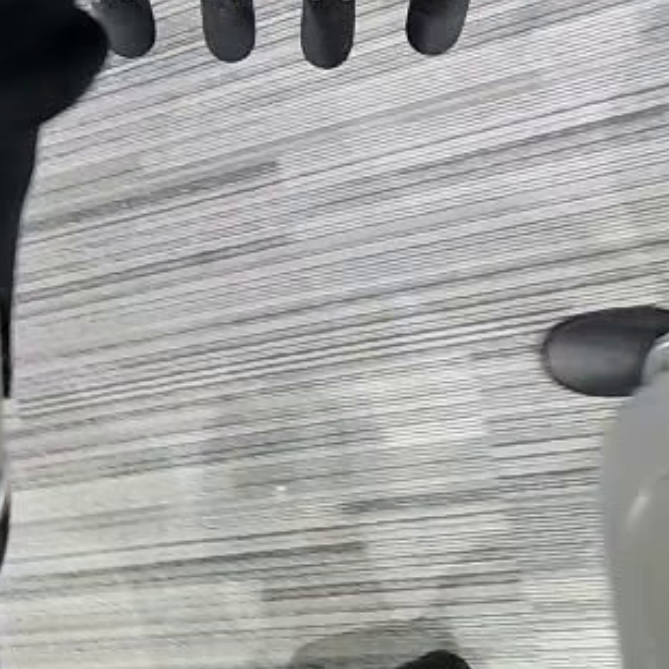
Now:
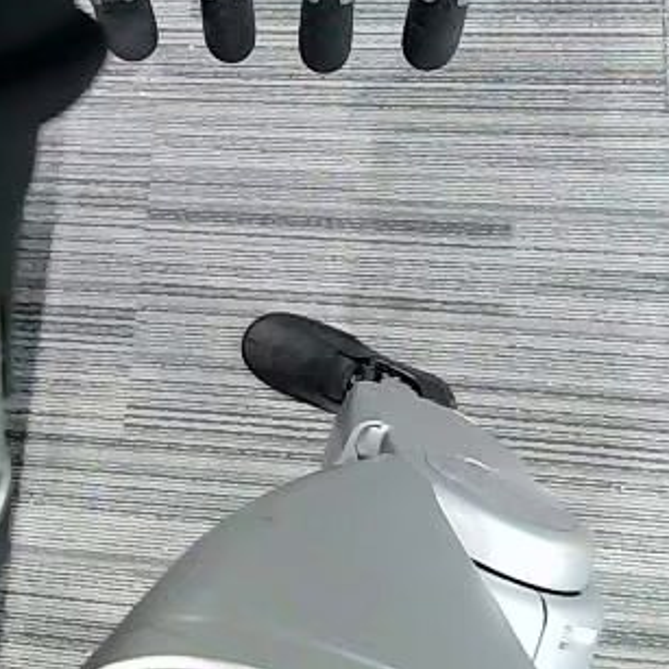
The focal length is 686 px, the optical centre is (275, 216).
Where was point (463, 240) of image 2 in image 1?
[239, 186]
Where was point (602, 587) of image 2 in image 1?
[423, 459]
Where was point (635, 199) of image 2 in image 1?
[378, 101]
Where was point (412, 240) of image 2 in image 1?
[198, 198]
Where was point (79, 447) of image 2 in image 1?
out of view
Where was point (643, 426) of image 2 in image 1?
[429, 310]
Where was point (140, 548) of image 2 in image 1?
[59, 510]
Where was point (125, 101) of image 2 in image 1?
out of view
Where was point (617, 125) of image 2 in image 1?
hidden
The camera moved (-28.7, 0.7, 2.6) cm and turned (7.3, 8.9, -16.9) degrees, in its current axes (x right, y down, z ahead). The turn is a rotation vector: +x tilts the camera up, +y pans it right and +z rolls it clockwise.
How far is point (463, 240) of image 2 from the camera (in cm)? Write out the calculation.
In image 1: (239, 186)
Lens distortion: small
Without the rotation = (239, 186) rotated by (-7.3, -8.9, 16.9) degrees = (129, 247)
Parallax in x = 129 - 463 = -334 px
Pixels from centre = 129 - 275 = -146 px
Depth = (focal length * move right - pixels from centre * move ahead) / parallax = (686 * (-28.7) - (-146) * 2.6) / (-334) = (-19688.2 - (-379.6)) / (-334) = -19308.6 / (-334) = 57.8 cm
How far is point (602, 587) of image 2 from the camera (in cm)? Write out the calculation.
In image 1: (423, 459)
Lens distortion: small
Without the rotation = (423, 459) rotated by (-7.3, -8.9, 16.9) degrees = (228, 576)
Parallax in x = 228 - 602 = -374 px
Pixels from centre = 228 - 275 = -47 px
Depth = (focal length * move right - pixels from centre * move ahead) / parallax = (686 * (-28.7) - (-47) * 2.6) / (-374) = (-19688.2 - (-122.2)) / (-374) = -19566 / (-374) = 52.3 cm
